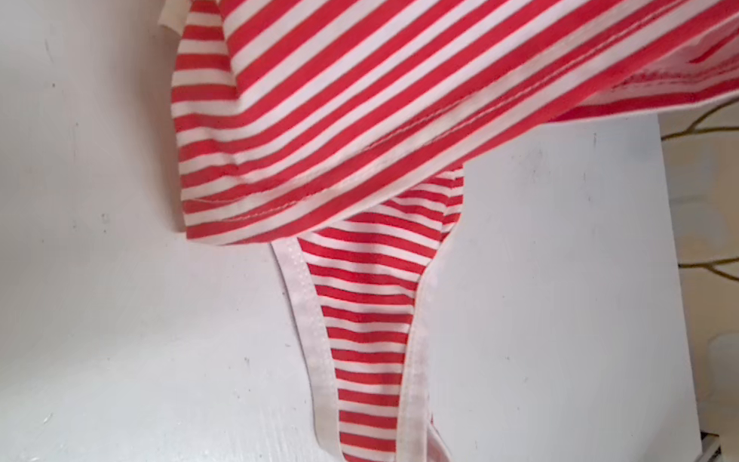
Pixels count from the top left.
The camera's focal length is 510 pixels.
| the spot at pixel (x=317, y=60) depth from viewpoint | 14.6 centimetres |
| dist the spot at pixel (x=197, y=456) to the spot at pixel (x=139, y=441) | 2.6 centimetres |
| estimated depth of the spot at pixel (x=139, y=441) | 16.9 centimetres |
